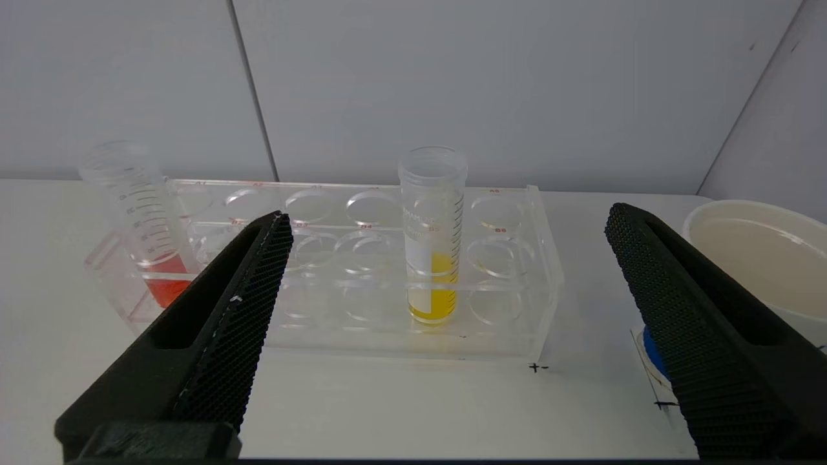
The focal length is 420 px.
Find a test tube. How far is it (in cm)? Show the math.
Location: (431, 165)
Edges: (404, 235), (460, 235)
Apparent size = 460 − 404 = 56 px
Real size ≈ 2.6 cm
Distance from the camera = focal length × real size ÷ apparent size = 420 × 2.6 ÷ 56 = 19.5 cm
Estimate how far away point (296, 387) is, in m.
0.24
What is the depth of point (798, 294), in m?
0.18
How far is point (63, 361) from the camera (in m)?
0.25
